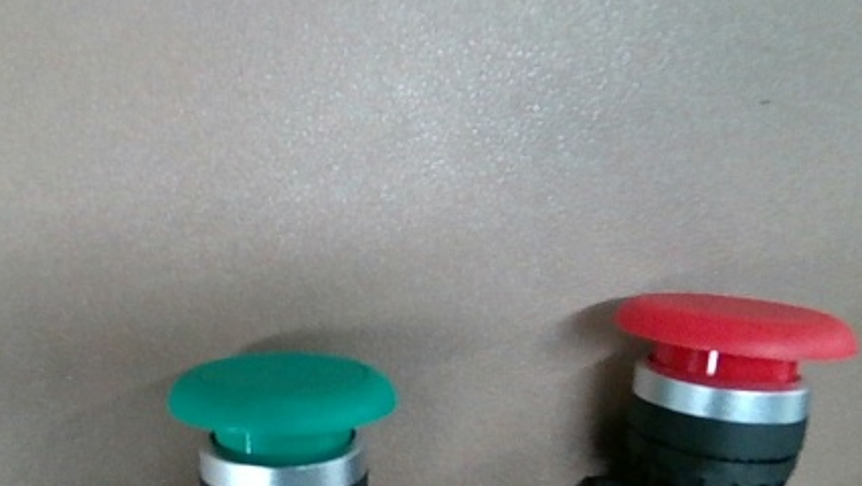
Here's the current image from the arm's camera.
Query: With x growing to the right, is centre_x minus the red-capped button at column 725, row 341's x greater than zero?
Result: no
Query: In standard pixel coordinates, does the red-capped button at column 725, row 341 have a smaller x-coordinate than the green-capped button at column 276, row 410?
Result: no
